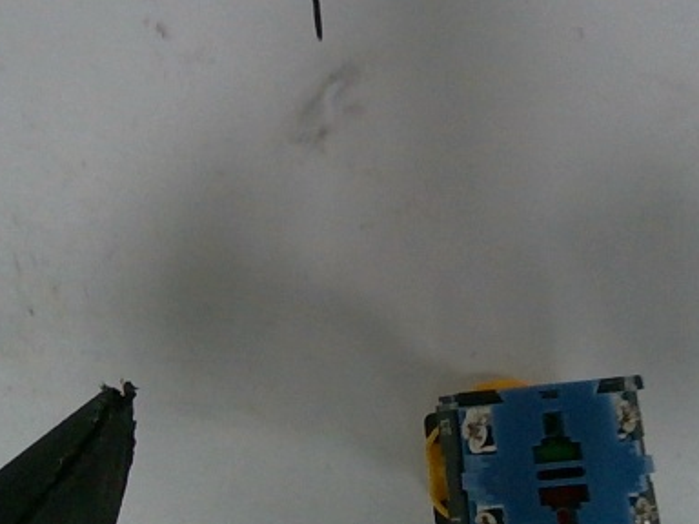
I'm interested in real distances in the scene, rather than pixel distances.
**How far is pixel (312,24) from pixel (51,102)? Reply in plain English.**
Best guess: 0.087m.

**Could you estimate how far pixel (525,317) is from the camera? Reply in plain English.**
The depth is 0.203m.

**I want to know how far pixel (357,170) is from the camera. Reply in plain English.**
Its depth is about 0.218m.

**Find the depth of pixel (312,24). Reply in plain English.**
Estimated at 0.231m.

**how far away is pixel (51,102) from the camera in this shot
Reply in plain English.**
That's 0.232m.

